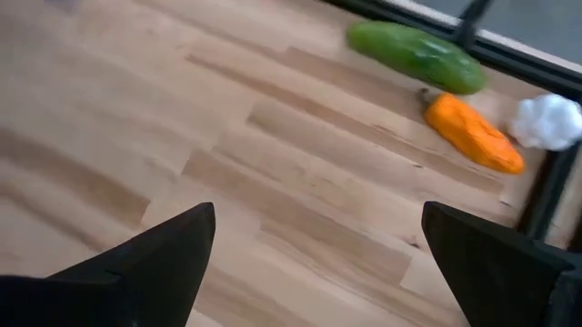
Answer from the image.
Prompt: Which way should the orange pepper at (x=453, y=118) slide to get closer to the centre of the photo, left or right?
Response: left

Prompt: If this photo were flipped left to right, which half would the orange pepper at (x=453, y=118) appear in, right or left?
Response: left

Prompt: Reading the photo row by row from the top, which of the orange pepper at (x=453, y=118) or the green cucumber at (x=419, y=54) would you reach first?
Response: the green cucumber

